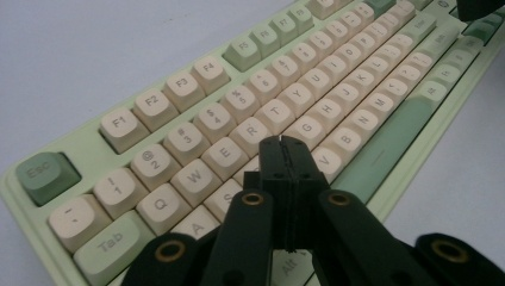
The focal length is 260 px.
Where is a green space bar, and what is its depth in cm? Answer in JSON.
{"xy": [360, 179], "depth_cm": 12.8}
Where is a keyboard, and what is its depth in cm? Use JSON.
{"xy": [349, 75], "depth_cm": 16.7}
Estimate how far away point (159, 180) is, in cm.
11.9
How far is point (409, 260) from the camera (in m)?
0.05
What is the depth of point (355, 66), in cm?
17.5
